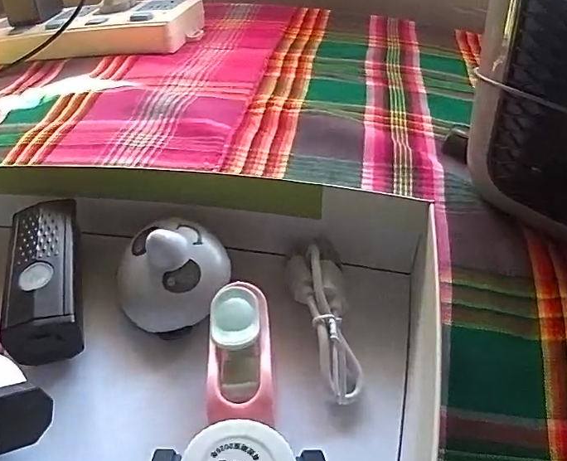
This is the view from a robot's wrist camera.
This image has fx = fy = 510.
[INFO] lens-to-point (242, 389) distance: 12.9 centimetres
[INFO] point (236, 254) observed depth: 19.3 centimetres
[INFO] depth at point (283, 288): 18.1 centimetres
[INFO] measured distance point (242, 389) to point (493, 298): 10.8 centimetres
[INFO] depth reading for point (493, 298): 18.4 centimetres
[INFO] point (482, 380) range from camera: 15.7 centimetres
